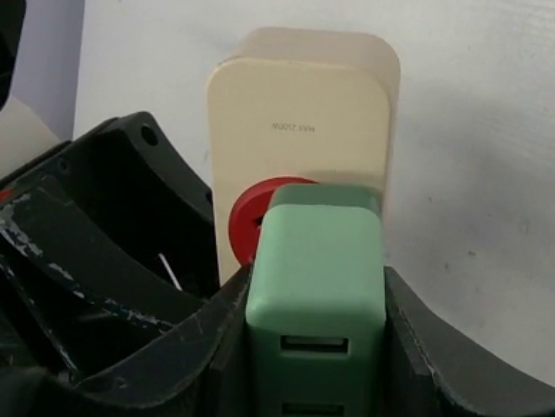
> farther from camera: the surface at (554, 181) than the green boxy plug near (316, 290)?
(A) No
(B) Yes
B
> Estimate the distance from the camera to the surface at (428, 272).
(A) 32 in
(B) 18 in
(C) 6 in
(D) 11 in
D
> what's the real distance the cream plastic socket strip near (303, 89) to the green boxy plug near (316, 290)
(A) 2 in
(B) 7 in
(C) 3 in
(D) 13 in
A
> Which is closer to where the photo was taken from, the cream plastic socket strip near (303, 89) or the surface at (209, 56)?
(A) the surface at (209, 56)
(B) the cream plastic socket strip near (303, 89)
B
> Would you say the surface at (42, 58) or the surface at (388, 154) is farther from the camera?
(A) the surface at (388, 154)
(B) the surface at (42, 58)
B
